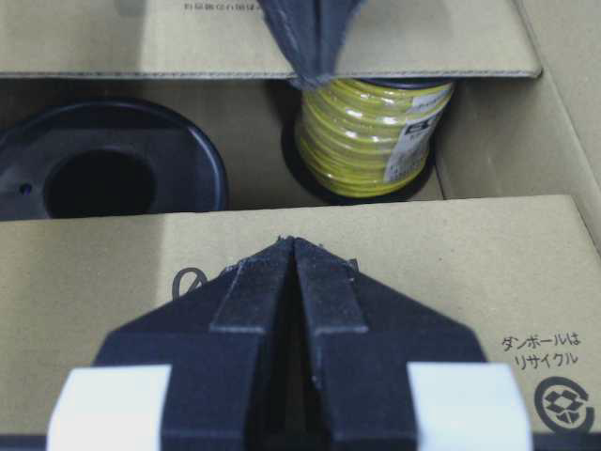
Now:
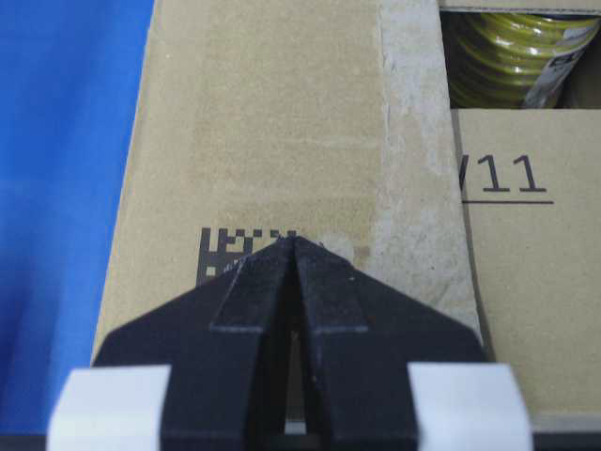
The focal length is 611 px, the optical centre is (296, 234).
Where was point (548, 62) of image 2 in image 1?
[403, 130]
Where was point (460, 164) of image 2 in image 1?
hidden
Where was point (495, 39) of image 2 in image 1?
[345, 109]
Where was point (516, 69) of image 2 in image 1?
[374, 139]
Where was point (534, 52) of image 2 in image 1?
[387, 121]
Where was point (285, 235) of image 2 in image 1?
moved
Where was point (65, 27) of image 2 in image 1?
out of view
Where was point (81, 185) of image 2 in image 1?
out of view
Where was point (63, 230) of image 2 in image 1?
out of view
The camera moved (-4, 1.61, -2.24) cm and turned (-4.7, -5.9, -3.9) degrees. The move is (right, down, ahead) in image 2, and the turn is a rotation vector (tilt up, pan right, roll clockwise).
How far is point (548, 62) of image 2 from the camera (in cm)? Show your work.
Match in image 1: (403, 130)
Lens distortion: small
With the camera's turn undone = (403, 130) rotated by (4.7, 5.9, 3.9) degrees = (481, 84)
Shift in x = 481 - 548 = -67 px
Pixels from centre = 481 - 296 = 185 px
Depth = (focal length × move right - pixels from centre × move ahead) / shift = (611 × (-4) - 185 × (-2.24)) / (-67) = (-2444 - (-414.4)) / (-67) = -2029.6 / (-67) = 30.3 cm
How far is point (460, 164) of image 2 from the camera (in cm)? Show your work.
Match in image 1: hidden, so can't triangulate
Depth by eye ≈ 18.1 cm
